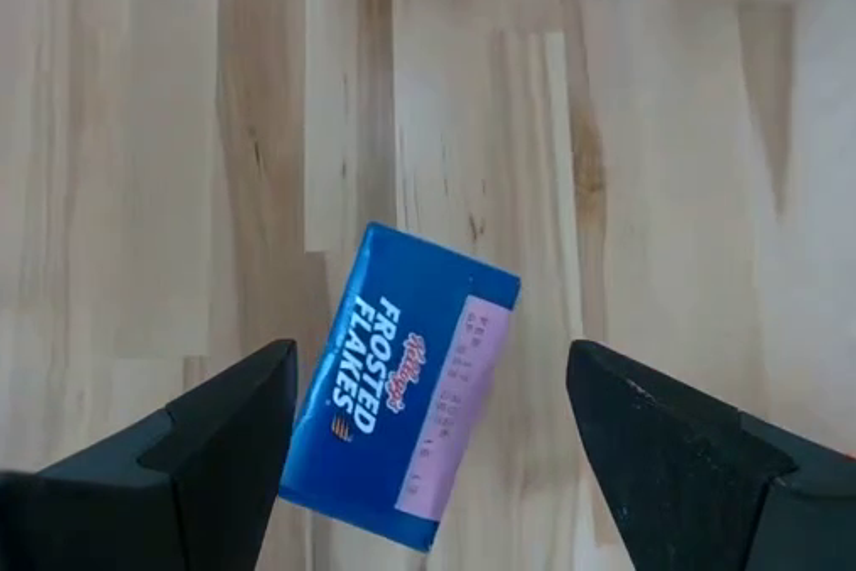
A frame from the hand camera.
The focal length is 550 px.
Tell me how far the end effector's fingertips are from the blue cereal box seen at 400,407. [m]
approx 0.028 m
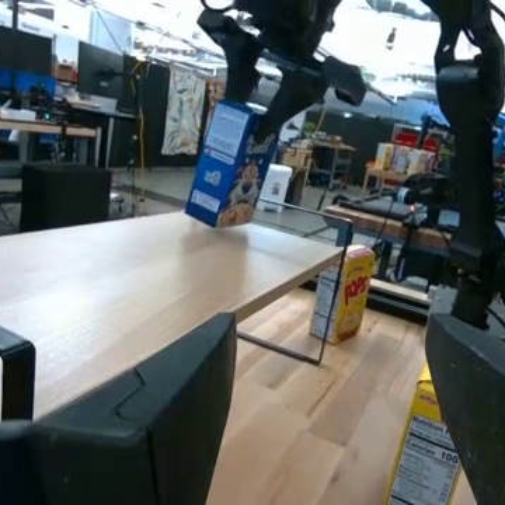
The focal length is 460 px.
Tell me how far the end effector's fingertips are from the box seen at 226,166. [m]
approx 0.354 m
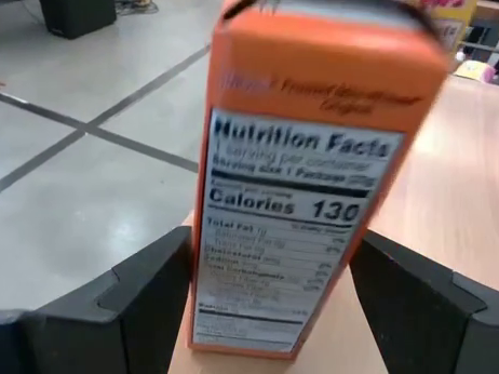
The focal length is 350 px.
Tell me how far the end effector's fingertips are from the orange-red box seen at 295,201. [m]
approx 0.036 m
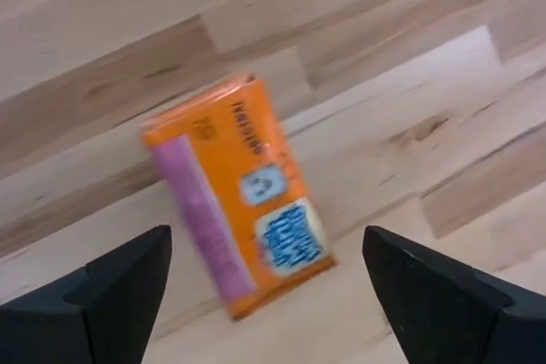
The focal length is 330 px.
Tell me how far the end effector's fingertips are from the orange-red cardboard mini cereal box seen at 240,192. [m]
approx 0.020 m
